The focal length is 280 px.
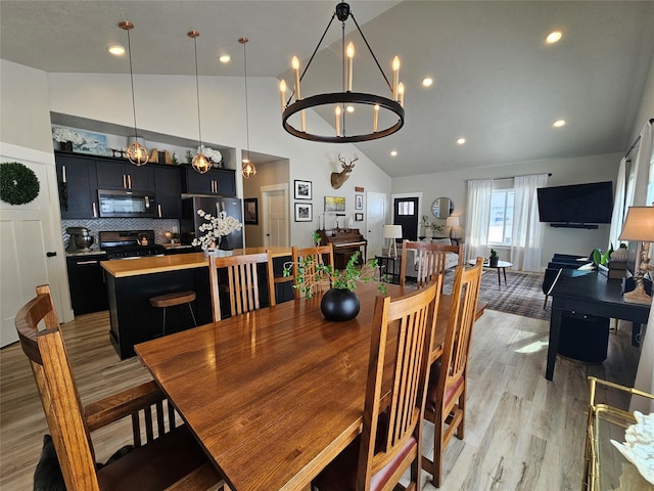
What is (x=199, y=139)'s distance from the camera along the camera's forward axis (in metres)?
4.55

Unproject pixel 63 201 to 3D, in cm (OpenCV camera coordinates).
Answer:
(-353, -60, 371)

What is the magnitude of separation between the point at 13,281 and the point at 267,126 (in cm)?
431

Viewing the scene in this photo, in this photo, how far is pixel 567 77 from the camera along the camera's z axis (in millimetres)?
4152

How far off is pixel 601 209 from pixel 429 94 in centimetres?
427

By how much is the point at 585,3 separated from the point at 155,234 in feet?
21.8

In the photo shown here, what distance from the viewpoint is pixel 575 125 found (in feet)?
16.8

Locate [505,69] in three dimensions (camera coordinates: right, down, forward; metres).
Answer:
(2.72, -2.69, 4.21)

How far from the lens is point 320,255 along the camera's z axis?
88.4 inches

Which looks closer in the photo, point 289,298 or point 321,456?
point 321,456

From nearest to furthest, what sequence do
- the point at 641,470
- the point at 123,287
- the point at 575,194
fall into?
the point at 641,470
the point at 123,287
the point at 575,194

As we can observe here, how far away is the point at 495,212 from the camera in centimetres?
726

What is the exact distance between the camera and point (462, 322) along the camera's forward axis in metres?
1.35

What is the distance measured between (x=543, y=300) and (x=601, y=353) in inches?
84.5

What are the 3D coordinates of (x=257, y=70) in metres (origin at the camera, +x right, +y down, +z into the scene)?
(-1.15, -2.89, 4.55)

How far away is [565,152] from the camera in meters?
6.05

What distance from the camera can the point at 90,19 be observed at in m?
2.47

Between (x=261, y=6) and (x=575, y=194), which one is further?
(x=575, y=194)

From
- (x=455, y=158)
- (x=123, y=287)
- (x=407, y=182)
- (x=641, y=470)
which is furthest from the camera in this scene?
(x=407, y=182)

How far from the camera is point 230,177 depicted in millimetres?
5121

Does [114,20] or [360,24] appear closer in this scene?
[114,20]

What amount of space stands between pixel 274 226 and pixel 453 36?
15.9 ft

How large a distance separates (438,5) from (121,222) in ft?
17.9
